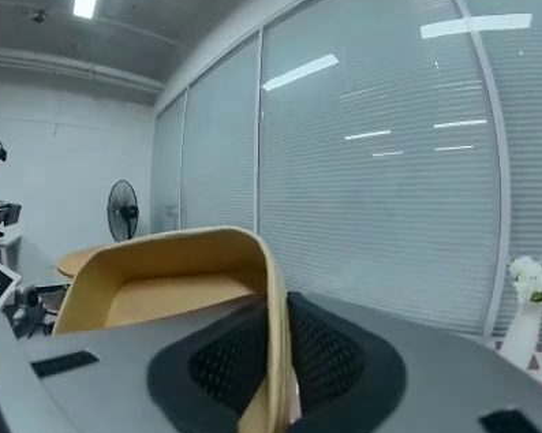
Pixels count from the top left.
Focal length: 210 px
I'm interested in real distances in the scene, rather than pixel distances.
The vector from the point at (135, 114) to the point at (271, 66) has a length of 241.4 centimetres.
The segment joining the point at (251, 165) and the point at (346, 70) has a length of 71.3 centimetres.
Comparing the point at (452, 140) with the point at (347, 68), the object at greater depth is the point at (347, 68).
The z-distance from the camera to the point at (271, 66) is 103.4 centimetres.
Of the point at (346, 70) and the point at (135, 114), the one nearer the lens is the point at (346, 70).
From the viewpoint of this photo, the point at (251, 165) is 117.7 centimetres away.
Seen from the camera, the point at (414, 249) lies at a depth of 63.5 centimetres.
